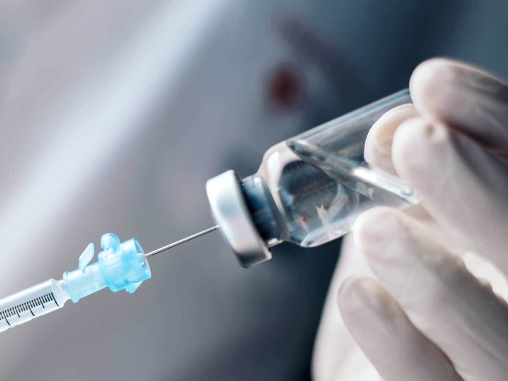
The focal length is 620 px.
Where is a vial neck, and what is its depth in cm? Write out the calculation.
Position in the image: (262, 210)
Edges: (249, 176), (276, 244)
Size in pixels = sqrt((276 - 249)**2 + (244 - 176)**2) = 73 px
Actual size ~ 1.6 cm
Distance = focal length * actual size / size in pixels = 620 * 1.6 / 73 = 13.6 cm
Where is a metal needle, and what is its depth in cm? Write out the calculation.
Position in the image: (183, 241)
Edges: (144, 255), (219, 226)
Size in pixels = sqrt((219 - 144)**2 + (255 - 226)**2) = 80 px
Actual size ~ 1.9 cm
Distance = focal length * actual size / size in pixels = 620 * 1.9 / 80 = 14.7 cm
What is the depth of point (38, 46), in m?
0.20
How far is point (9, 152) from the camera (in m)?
0.20
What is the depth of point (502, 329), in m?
0.13
